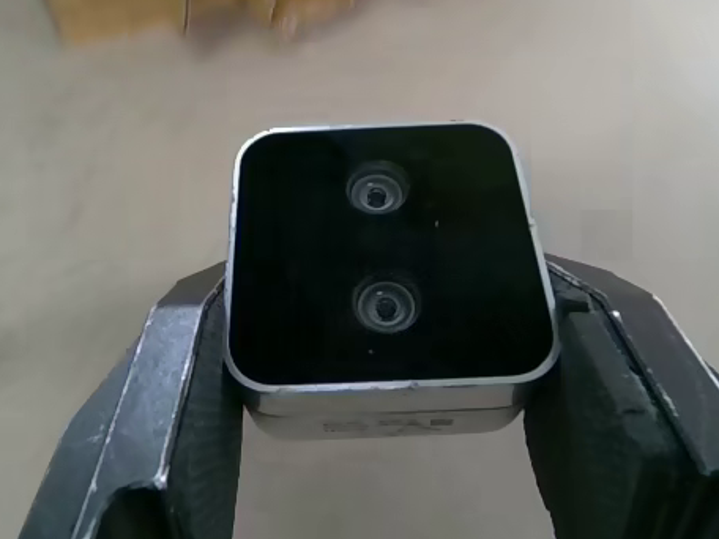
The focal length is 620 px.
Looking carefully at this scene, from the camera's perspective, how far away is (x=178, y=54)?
0.150 metres

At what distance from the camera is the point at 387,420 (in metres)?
0.081

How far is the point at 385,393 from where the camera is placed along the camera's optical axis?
0.076m

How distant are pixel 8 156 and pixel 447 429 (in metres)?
0.109

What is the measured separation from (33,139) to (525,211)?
4.24 inches

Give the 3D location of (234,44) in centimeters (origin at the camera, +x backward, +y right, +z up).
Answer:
(-15.5, -3.2, 5.7)

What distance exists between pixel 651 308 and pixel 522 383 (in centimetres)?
1.8

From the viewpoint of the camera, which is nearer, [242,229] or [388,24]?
[242,229]

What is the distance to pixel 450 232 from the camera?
0.086 m

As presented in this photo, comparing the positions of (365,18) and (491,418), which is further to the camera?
(365,18)

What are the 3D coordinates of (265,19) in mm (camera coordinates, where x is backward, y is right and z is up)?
(-146, -23, 60)

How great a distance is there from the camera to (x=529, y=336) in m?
0.078

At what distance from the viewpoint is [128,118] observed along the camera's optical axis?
13.9cm

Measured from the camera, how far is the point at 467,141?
93 mm

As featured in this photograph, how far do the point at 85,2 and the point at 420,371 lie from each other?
117 mm

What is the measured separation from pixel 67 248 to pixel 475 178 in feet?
0.271

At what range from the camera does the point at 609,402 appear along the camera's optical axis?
65 millimetres

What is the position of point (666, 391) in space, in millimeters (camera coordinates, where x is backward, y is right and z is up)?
(-65, 31, -12)

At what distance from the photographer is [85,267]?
121mm

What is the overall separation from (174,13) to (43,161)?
0.147 ft
